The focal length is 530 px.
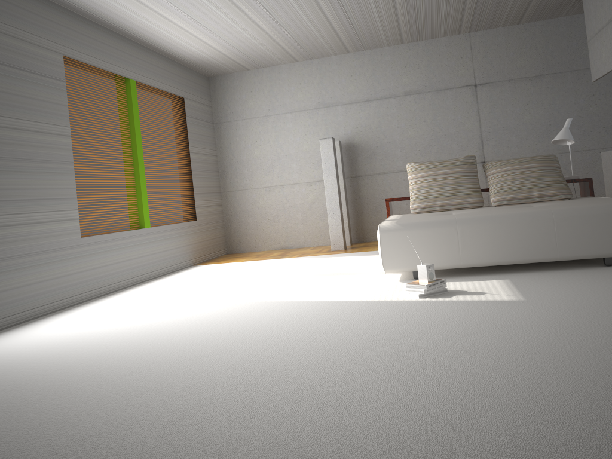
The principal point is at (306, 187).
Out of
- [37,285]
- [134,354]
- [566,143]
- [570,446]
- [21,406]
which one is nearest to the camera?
[570,446]

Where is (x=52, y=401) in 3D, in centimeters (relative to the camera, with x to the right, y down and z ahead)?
(-119, 101, 248)

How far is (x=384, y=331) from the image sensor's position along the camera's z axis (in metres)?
3.09

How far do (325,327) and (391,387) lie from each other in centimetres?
116

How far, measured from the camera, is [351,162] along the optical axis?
8763 mm

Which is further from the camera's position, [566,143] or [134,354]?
[566,143]

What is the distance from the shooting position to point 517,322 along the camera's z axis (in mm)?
2975

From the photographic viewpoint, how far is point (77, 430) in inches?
82.8

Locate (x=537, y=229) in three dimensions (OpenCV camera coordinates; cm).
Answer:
(192, 35, 439)

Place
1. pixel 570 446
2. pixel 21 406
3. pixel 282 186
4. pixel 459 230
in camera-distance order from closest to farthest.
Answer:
pixel 570 446 → pixel 21 406 → pixel 459 230 → pixel 282 186

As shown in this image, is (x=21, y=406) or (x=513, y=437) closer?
(x=513, y=437)

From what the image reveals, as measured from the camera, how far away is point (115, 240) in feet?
20.0

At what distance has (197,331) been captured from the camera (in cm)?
360

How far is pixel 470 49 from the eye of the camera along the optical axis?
8.32m

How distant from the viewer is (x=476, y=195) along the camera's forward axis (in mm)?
5746

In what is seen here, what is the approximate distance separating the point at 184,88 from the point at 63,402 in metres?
6.48

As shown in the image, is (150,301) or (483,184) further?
(483,184)

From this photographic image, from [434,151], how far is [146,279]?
4.78 metres

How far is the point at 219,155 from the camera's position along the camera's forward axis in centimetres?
931

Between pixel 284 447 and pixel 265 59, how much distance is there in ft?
24.5

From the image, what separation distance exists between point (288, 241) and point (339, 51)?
10.8 feet

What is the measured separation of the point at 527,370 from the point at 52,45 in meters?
5.26

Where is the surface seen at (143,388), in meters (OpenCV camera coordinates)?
(-0.78, 0.96, 2.53)
